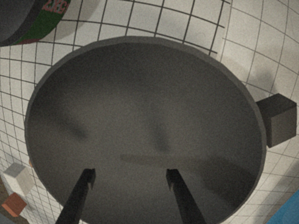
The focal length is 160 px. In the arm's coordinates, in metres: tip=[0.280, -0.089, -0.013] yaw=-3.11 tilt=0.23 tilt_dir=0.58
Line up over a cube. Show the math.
Cube: pixel (14, 204)
Where the gripper would land: (135, 156)
Error right in the picture ≈ -0.215 m
Error up in the picture ≈ -0.146 m
Picture right, in the arm's axes = (cos(yaw), sin(yaw)) = (cos(-3.11), sin(-3.11)) = (-1.000, -0.032)
Picture up, in the arm's axes = (-sin(yaw), cos(yaw)) = (0.032, -1.000)
Move = error right × picture right + error up × picture up = -0.215 × (-1.000, -0.032) + (-0.146) × (0.032, -1.000) = (0.210, 0.153) m
Goal = tip + move = (0.280, -0.089) + (0.210, 0.153) = (0.490, 0.064) m
Length of the move = √(0.210² + 0.153²) = 0.260 m
Already lined up (within 0.02 m)? 0.260 ≥ 0.02, so no
